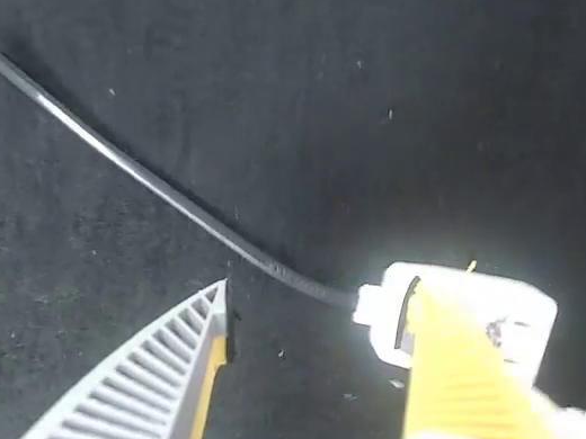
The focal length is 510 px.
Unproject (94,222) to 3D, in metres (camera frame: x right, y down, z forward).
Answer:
(-0.062, 0.001, 0.158)

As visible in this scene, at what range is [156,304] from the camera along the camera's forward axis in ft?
0.537

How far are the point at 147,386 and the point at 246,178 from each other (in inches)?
3.23

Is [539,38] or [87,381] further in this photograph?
[539,38]

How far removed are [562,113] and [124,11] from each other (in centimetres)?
13.8

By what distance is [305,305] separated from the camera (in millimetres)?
168

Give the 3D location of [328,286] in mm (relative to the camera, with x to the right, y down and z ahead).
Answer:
(12, 22, 167)

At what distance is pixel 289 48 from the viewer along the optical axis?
0.508 ft

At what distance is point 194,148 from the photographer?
0.157 m

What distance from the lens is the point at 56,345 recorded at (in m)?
0.164

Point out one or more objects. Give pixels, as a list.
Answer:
- white outlet block (465, 304)

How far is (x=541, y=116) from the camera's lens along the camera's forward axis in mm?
164

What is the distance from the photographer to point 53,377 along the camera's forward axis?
0.165 m

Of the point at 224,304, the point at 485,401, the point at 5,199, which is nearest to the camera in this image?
the point at 485,401

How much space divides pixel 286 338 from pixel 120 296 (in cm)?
5.5

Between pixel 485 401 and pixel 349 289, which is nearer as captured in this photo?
pixel 485 401

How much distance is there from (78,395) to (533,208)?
0.475 feet

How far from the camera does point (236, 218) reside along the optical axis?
0.161 meters
